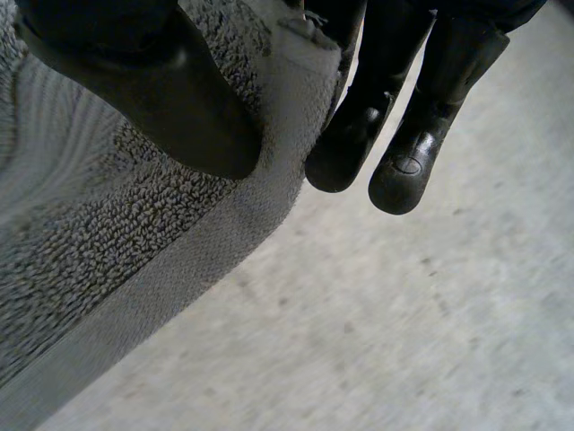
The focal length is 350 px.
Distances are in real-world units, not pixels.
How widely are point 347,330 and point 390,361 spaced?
7.8cm

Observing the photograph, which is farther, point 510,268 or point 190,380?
point 510,268

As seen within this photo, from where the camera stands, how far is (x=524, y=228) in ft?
2.173

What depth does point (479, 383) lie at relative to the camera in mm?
539

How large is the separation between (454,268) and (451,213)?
10.1 cm

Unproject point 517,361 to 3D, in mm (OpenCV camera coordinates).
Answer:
(379, 241, 567)

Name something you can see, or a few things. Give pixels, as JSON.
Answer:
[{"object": "towel", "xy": [108, 233]}]

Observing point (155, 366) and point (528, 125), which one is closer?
point (155, 366)

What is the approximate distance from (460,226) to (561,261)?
218 mm

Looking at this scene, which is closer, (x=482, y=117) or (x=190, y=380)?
(x=190, y=380)

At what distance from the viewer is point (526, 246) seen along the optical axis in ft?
2.128

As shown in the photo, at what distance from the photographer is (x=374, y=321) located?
0.532m

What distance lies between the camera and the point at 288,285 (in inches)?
20.44

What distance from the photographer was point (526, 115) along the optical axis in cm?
77.8

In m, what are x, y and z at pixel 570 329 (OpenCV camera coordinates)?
(0.500, 0.203, 0.611)

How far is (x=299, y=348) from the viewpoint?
493mm

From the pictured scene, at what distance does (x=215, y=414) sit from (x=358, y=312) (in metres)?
0.241

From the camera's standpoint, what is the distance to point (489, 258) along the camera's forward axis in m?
0.621
